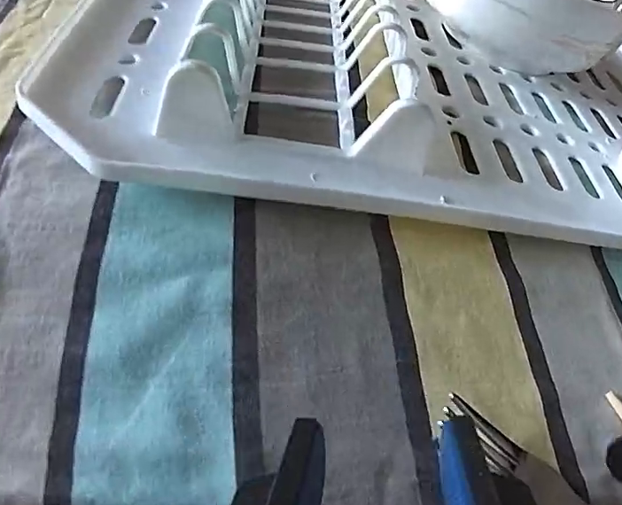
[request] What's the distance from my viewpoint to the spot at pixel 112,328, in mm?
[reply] 157 mm
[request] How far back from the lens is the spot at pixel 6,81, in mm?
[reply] 223 mm
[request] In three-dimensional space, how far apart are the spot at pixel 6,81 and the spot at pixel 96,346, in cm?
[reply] 15.5 cm
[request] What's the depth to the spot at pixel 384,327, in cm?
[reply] 17.7 cm
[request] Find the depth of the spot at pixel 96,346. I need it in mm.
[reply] 152 mm
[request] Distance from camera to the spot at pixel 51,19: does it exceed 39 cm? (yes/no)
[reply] no
